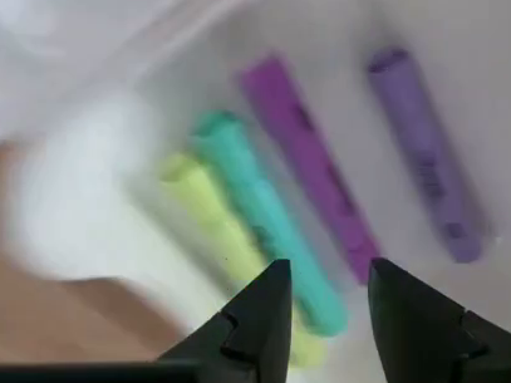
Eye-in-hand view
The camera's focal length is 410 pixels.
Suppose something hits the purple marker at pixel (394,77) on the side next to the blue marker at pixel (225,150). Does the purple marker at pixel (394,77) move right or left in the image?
Right

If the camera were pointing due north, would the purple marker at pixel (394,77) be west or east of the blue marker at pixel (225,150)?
East

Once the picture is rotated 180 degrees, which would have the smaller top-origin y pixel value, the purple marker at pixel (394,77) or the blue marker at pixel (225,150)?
The blue marker

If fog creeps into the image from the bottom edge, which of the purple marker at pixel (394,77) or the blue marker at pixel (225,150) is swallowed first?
The blue marker

